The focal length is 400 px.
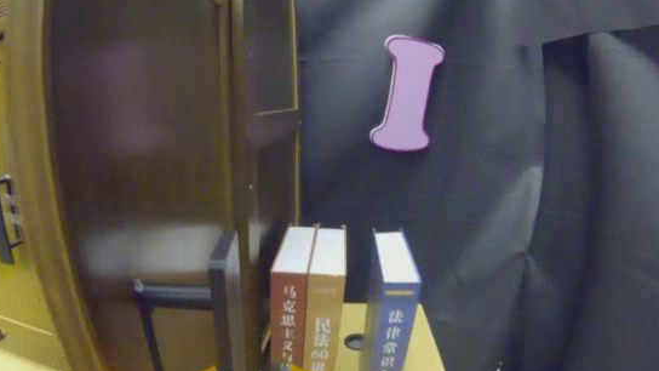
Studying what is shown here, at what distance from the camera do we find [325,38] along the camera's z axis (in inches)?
33.64

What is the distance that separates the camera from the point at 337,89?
2.891 ft

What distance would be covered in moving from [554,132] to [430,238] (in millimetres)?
443

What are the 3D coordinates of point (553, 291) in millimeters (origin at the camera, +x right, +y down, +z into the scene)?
(540, 258, 771)

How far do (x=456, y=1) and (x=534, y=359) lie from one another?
39.64 inches

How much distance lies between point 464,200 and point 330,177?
1.155ft

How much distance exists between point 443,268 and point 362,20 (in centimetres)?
73.5

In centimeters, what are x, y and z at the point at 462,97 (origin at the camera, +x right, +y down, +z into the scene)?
(33.5, -24.8, 90.2)

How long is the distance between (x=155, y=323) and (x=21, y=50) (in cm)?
12.3

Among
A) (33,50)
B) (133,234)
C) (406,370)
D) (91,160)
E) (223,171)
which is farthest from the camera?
(406,370)

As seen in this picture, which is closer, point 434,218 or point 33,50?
point 33,50

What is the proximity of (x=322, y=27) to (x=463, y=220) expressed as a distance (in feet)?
2.08

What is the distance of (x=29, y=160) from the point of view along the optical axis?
73 mm

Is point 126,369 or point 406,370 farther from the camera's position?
point 406,370

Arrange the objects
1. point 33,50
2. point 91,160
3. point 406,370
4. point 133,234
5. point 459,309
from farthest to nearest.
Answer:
point 459,309 > point 406,370 > point 133,234 > point 91,160 > point 33,50

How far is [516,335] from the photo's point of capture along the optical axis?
2.956 ft

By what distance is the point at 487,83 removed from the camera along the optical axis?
2.937 ft

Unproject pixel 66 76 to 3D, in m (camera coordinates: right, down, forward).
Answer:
(-0.069, -0.036, 0.083)

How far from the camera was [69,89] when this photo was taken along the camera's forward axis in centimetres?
8.6

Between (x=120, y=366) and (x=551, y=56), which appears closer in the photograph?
(x=120, y=366)

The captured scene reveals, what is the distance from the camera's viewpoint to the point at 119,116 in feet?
0.39

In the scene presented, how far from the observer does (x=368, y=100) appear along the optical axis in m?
0.89

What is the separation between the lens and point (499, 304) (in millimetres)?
974
